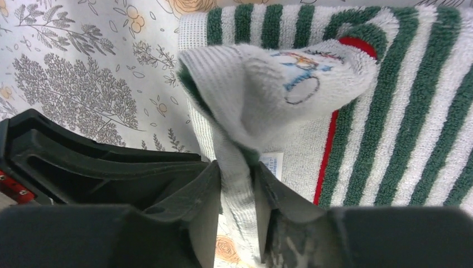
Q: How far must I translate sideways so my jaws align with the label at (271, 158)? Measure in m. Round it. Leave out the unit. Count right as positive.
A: +0.02
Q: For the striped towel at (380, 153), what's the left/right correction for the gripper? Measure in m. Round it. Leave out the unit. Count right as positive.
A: +0.08
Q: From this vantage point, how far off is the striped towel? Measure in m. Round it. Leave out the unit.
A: 0.14
